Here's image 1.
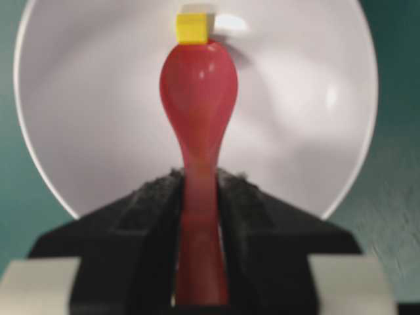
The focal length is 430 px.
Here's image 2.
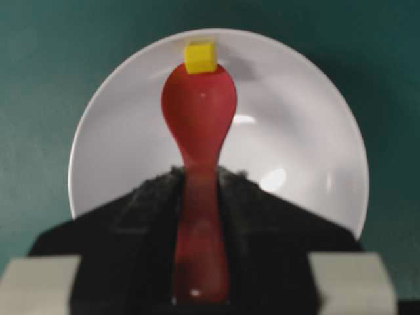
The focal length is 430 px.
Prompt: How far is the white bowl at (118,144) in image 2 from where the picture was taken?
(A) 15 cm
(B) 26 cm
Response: B

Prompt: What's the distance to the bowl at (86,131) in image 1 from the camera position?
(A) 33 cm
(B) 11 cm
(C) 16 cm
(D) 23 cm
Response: D

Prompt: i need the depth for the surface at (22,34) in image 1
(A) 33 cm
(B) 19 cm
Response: B

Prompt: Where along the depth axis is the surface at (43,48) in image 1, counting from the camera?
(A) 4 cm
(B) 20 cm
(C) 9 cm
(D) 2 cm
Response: B

